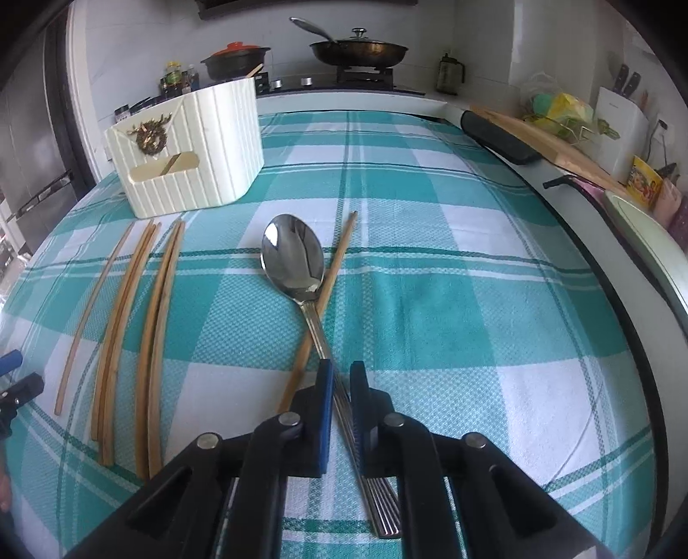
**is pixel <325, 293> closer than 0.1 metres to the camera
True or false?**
False.

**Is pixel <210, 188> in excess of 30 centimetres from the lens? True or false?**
False.

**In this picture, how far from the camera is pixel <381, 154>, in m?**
0.329 metres.

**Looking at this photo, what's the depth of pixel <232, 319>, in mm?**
154 millimetres.

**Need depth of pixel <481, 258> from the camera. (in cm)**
18.8 centimetres.

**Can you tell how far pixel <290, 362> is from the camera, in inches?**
5.4 inches.

